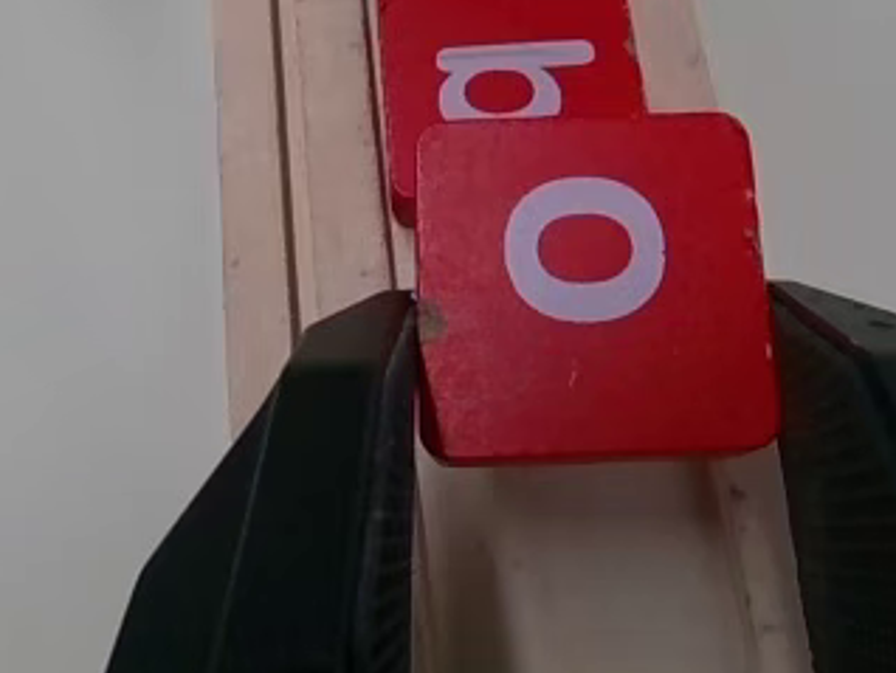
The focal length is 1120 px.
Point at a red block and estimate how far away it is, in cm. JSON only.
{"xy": [590, 254], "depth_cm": 9.5}
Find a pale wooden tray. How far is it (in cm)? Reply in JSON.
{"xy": [610, 615], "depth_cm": 10.8}
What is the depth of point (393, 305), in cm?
9.5
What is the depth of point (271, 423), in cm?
7.5
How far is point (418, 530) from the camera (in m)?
0.108
